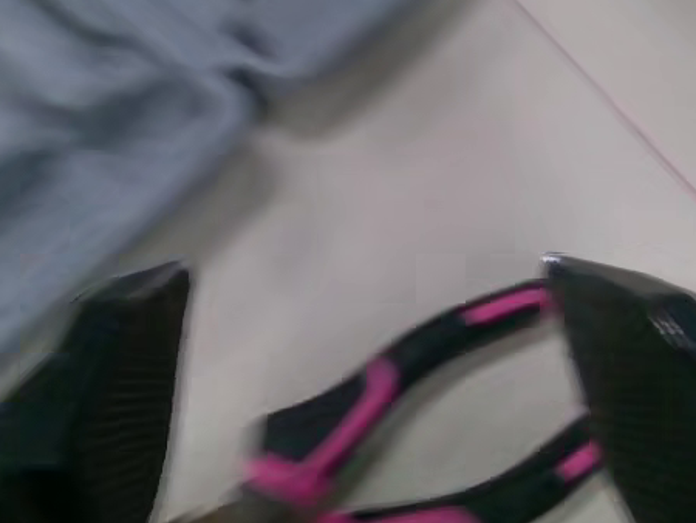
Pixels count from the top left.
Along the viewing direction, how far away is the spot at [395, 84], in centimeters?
20.7 centimeters.
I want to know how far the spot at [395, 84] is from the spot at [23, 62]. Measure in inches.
Roughly 4.7 inches in a straight line.
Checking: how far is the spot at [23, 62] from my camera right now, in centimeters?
Its depth is about 17.2 centimeters.
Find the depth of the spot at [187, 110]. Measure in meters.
0.188 meters, roughly.
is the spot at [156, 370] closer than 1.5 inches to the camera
Nope
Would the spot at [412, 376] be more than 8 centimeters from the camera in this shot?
Yep
